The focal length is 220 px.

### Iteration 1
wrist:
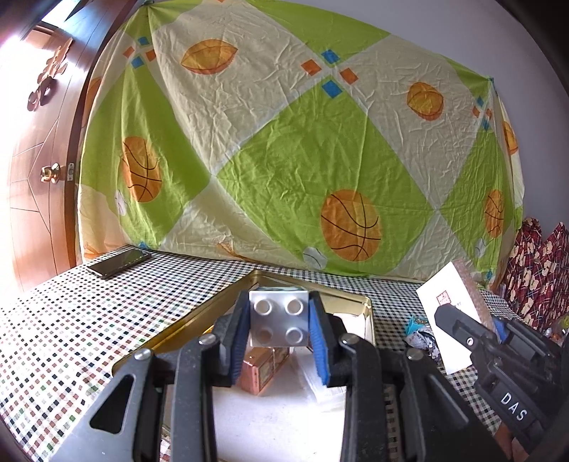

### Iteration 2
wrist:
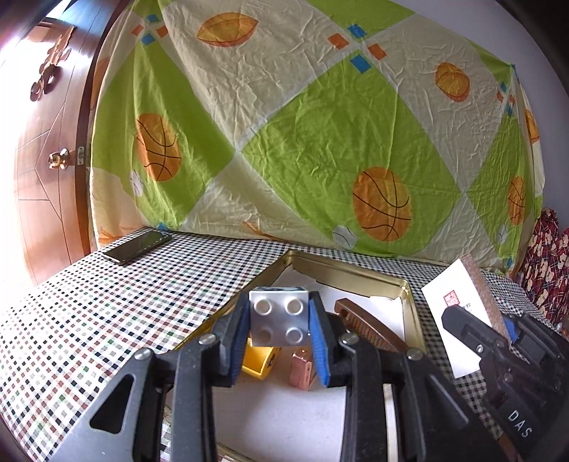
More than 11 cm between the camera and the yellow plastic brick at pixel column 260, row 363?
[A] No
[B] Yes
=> B
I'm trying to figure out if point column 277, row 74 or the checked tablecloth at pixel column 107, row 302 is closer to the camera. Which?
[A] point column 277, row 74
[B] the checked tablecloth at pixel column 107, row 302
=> B
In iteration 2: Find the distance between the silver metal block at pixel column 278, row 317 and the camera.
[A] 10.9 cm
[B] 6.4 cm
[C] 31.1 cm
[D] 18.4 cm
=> A
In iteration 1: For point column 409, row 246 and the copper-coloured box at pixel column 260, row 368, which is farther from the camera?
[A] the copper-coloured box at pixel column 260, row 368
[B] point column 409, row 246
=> B
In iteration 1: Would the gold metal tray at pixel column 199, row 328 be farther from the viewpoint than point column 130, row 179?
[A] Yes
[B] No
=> B
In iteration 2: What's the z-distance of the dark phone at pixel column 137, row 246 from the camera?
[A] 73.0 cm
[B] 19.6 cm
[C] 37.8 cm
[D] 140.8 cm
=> C
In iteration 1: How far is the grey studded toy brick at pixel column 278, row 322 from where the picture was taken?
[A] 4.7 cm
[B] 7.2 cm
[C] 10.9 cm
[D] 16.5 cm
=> C
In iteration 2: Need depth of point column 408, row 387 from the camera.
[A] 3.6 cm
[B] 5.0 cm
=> B
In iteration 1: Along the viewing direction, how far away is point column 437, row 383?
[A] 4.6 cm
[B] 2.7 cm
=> A
